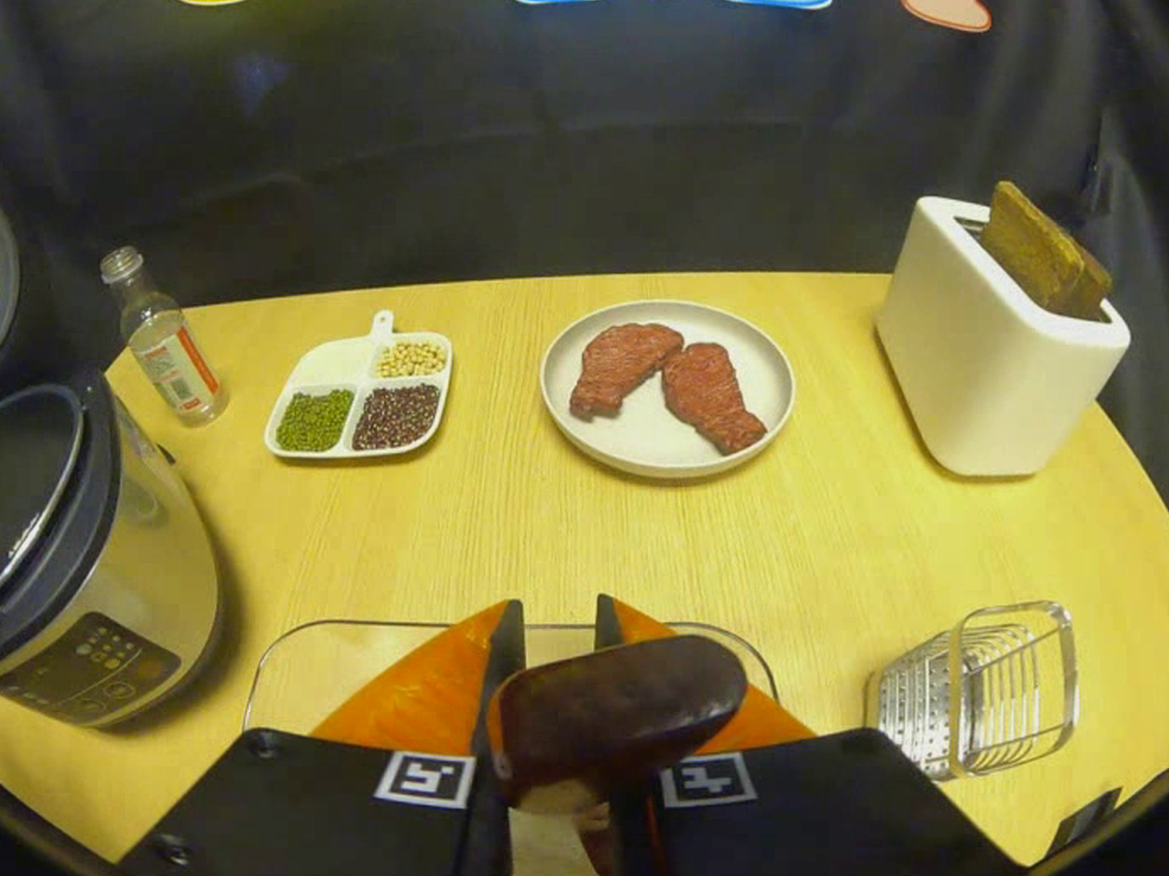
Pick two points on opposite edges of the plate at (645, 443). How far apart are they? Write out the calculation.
Actual span ≈ 20.6 cm
Edges: (543, 388), (794, 388)
Span in pixels = 794 - 543 = 251 px
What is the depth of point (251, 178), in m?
0.525
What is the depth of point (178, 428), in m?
0.449
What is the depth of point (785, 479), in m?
0.364
